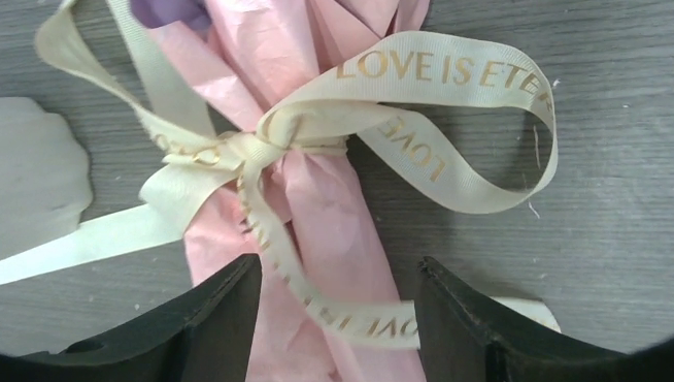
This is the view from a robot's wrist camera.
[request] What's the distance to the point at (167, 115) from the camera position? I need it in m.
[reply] ~0.187 m
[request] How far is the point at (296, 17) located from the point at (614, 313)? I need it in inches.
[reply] ~6.8 in
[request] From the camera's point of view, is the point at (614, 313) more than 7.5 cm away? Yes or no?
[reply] yes
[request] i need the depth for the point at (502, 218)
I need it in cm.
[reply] ~18.8 cm
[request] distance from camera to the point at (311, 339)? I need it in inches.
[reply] ~7.7 in
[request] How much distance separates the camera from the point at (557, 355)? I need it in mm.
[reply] ~66 mm
